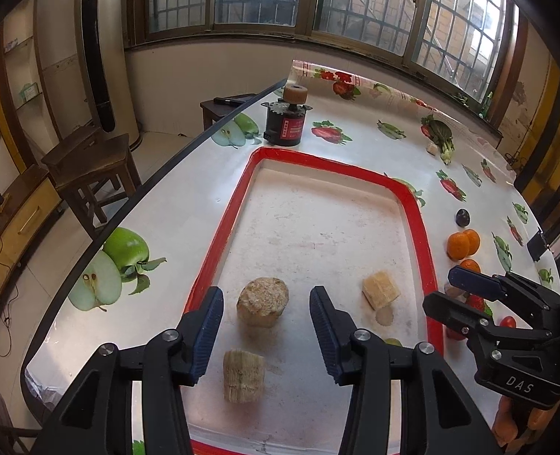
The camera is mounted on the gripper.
* **the spot at pixel (200, 120) distance from viewpoint:** 151.2 centimeters
* **the spot at pixel (290, 147) compared to the spot at pixel (175, 278), nearer:** the spot at pixel (175, 278)
* **greater camera distance (the spot at pixel (344, 237), the spot at pixel (83, 279)):** the spot at pixel (344, 237)
* **which nearer the spot at pixel (224, 289) or the spot at pixel (255, 73):** the spot at pixel (224, 289)
